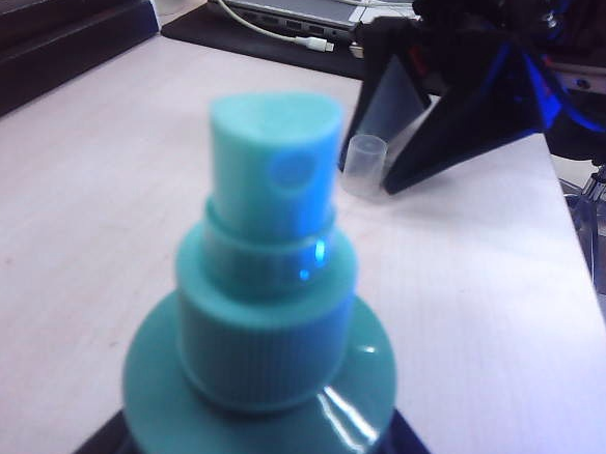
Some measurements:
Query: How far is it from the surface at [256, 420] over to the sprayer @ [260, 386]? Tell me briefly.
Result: roughly 0.7 cm
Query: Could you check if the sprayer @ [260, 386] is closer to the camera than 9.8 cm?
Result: yes
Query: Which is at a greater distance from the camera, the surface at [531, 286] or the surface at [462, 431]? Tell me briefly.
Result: Looks like the surface at [531, 286].
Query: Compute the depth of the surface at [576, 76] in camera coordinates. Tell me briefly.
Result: The surface at [576, 76] sits about 21.1 cm away.
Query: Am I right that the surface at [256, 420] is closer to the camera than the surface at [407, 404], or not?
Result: yes
